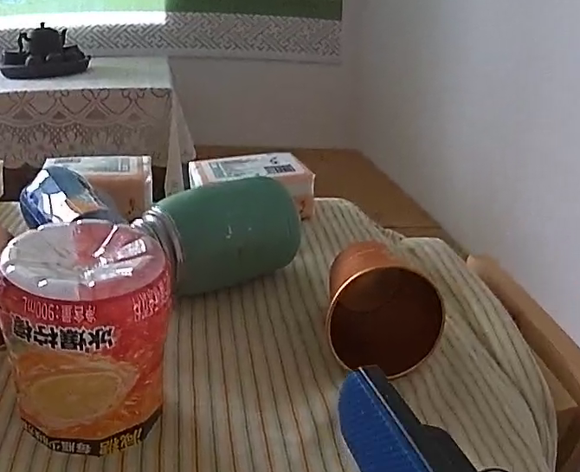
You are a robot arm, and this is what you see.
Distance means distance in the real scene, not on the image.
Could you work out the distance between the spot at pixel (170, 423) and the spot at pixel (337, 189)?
Around 138.7 cm.
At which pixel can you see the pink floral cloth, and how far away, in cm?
This photo doesn't show any pink floral cloth.
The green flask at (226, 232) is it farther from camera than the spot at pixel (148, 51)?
No.
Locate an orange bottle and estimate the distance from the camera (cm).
(83, 327), 20.6 cm
